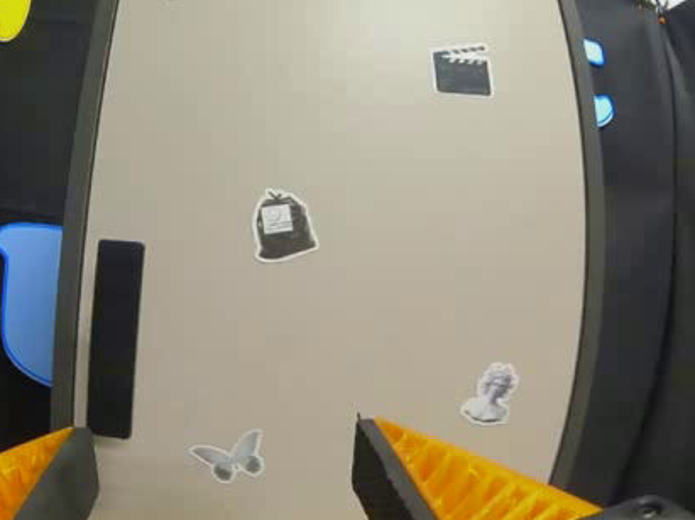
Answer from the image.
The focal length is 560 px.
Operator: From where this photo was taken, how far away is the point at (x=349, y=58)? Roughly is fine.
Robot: Seen from the camera, the point at (x=349, y=58) lies at a depth of 35 centimetres.
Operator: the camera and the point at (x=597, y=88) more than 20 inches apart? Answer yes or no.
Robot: Yes.
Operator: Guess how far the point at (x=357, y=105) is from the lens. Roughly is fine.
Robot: From where the picture was taken, the point at (x=357, y=105) is about 35 centimetres away.
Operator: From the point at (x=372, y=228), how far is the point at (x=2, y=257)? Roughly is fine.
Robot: The real-world distance between the point at (x=372, y=228) and the point at (x=2, y=257) is approximately 66 centimetres.
